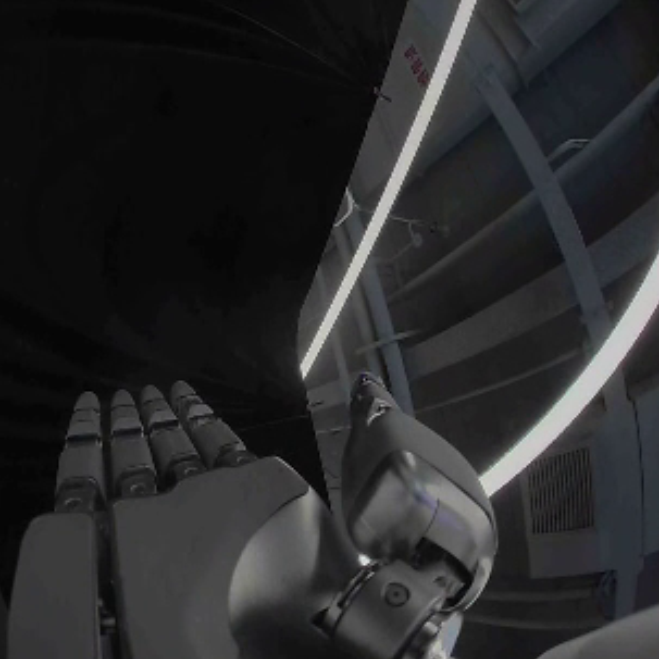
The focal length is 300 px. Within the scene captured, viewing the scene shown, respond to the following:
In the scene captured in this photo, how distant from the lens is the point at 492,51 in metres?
1.53

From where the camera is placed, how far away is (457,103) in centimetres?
187.5

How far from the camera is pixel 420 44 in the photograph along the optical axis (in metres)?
2.02

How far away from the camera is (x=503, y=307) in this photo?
2075mm

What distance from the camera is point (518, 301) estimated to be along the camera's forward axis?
1.97m
